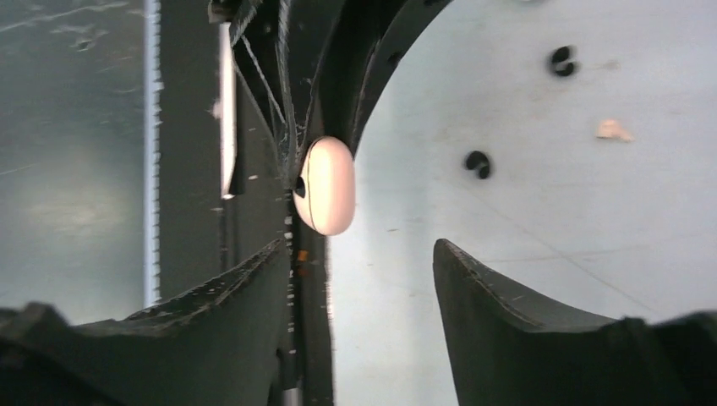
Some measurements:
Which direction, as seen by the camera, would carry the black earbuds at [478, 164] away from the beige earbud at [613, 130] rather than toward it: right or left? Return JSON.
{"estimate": "left"}

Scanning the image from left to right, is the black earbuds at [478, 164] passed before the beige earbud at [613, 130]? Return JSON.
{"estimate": "yes"}

